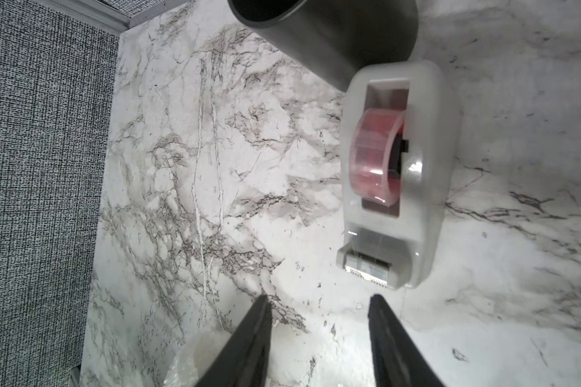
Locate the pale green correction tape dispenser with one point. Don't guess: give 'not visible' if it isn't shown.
not visible
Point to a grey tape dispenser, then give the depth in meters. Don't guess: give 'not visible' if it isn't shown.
(395, 173), 0.122 metres
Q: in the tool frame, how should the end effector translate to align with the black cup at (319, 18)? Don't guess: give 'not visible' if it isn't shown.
0.001 metres left and 0.097 metres up
